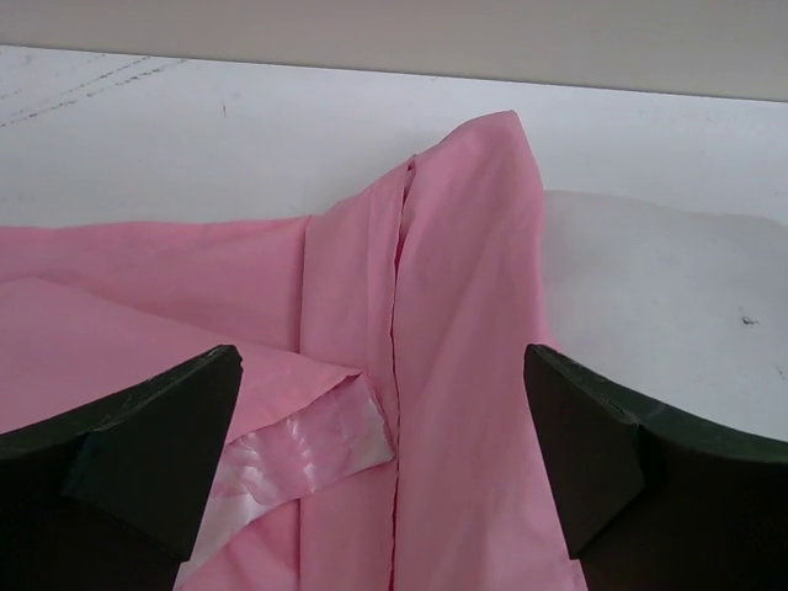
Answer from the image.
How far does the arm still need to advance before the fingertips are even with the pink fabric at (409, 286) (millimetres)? 142 mm.
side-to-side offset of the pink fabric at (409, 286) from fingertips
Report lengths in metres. 0.015 m to the right.
